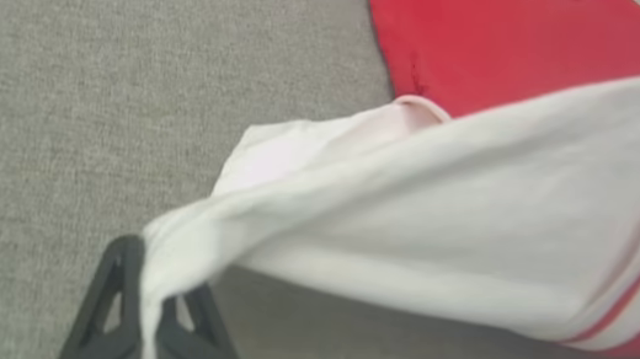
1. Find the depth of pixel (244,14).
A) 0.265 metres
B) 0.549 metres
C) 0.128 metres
A)
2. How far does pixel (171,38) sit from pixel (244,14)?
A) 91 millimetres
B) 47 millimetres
B)
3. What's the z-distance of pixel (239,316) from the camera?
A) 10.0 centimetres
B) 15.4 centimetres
B)
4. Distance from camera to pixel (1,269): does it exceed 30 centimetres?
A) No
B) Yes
A)
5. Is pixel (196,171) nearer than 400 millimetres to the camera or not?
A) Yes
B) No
A)
